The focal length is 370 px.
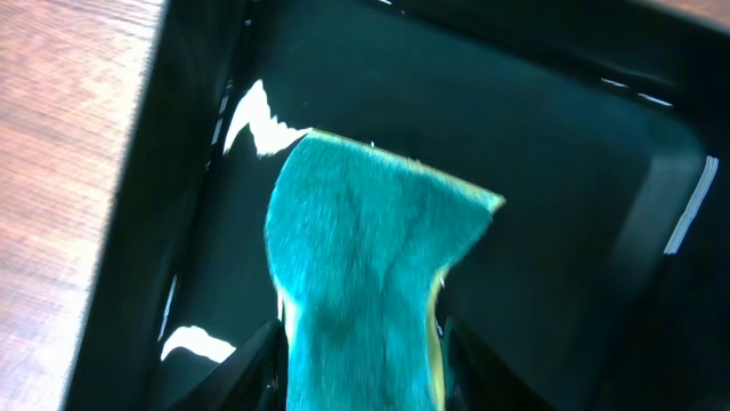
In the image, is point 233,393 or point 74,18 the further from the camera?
point 74,18

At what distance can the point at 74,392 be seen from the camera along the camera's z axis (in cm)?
11.9

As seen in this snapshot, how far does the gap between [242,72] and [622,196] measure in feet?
0.490

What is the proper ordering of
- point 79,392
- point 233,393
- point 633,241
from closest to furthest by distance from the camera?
point 233,393 → point 79,392 → point 633,241

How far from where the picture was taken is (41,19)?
141mm

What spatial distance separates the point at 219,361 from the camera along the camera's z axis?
155 mm

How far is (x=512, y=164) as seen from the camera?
13.9 cm

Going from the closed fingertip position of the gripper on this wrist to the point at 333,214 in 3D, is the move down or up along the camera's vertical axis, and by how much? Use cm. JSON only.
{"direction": "up", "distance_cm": 3.1}

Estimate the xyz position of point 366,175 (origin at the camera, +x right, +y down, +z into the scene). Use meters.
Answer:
(0.000, -0.009, 0.110)

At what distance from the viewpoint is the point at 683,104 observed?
127 millimetres

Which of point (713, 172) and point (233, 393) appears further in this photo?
point (713, 172)

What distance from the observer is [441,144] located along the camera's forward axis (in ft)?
0.456

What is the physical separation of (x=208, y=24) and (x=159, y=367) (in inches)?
5.39

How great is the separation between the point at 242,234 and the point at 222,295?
2.7cm

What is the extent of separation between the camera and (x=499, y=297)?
146mm

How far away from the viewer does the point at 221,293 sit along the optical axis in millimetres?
151

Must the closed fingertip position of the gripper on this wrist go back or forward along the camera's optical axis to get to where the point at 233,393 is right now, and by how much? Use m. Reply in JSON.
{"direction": "back", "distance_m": 0.034}

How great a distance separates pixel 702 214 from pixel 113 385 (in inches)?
9.02

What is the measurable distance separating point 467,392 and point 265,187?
102mm

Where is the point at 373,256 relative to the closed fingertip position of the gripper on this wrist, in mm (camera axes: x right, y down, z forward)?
(3, -19, 15)

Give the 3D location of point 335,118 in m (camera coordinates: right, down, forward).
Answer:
(-0.011, -0.033, 0.139)

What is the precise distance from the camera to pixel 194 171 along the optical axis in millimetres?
138

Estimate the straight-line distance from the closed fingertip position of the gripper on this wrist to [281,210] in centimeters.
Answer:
4.5

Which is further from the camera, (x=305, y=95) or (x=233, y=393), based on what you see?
(x=305, y=95)

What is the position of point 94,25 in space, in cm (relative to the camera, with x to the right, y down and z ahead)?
(-10.4, -6.9, 14.1)

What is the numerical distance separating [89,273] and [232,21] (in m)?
0.119

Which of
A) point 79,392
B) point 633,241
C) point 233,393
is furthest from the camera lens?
point 633,241
